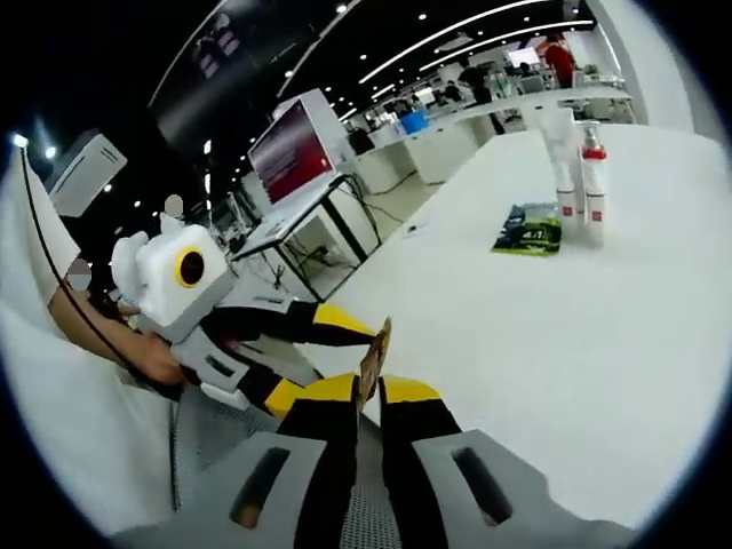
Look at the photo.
Work out which of the spot at [321, 288] and the spot at [446, 249] is closer to the camera.
Options: the spot at [321, 288] | the spot at [446, 249]
-> the spot at [446, 249]
The spot at [440, 381] — depth?
Options: 23.9 cm | 12.5 cm
-> 23.9 cm
If I'm looking through this camera, how far away is the spot at [548, 395]?
Options: 7.7 cm | 22.5 cm | 11.0 cm | 15.7 cm
-> 15.7 cm
